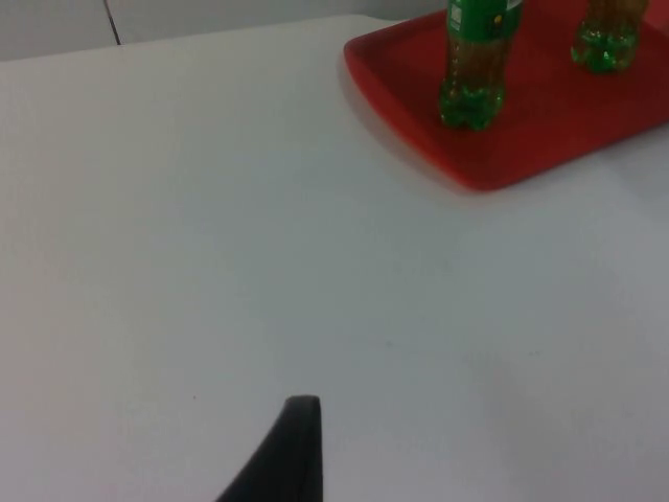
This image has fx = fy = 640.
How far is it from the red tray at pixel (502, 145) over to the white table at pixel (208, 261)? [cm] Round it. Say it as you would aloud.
twenty-nine centimetres
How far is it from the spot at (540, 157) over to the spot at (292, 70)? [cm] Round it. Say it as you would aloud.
twenty-eight centimetres
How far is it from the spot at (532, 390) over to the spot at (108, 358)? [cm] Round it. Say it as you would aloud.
thirty centimetres
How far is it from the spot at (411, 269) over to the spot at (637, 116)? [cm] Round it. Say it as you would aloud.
twenty-nine centimetres
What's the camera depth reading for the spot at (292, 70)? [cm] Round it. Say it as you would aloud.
sixty-nine centimetres
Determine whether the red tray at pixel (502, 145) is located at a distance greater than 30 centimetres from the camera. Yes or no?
yes
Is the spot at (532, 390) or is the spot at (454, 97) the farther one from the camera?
the spot at (454, 97)
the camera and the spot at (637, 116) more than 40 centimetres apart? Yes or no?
yes
